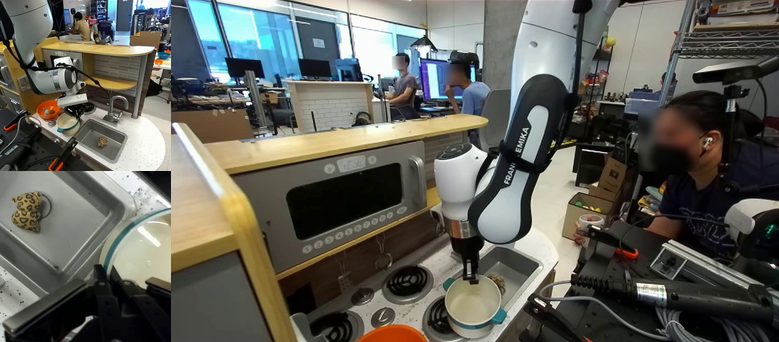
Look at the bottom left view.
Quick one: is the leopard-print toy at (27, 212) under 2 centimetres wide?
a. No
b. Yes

a.

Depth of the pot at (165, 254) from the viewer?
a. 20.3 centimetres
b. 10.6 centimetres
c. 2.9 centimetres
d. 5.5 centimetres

a.

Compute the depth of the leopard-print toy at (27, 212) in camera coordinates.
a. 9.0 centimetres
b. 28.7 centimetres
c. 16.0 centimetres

b.

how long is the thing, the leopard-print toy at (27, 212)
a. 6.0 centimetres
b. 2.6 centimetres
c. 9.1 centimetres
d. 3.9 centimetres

a.

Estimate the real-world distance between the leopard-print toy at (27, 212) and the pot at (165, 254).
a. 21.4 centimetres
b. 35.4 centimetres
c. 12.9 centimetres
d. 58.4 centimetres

a.

